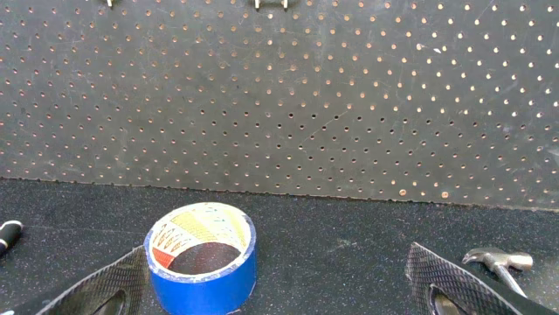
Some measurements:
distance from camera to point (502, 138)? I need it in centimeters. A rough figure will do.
32 centimeters.
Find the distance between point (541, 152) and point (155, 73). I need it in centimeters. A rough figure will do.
44 centimeters.
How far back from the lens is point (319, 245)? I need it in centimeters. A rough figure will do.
30 centimeters.
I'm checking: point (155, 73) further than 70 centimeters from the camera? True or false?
False.
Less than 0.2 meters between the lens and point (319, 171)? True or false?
False.
